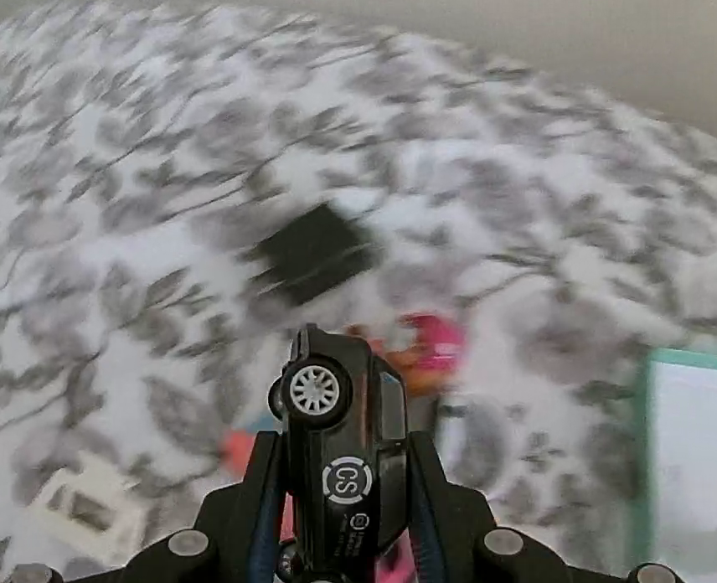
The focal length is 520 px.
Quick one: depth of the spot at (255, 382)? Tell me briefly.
27.0cm from the camera.

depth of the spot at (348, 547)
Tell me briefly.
It's roughly 9.4cm from the lens.

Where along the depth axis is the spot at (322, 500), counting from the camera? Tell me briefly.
Roughly 9.5cm from the viewpoint.

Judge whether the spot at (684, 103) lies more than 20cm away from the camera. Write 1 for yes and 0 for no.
1

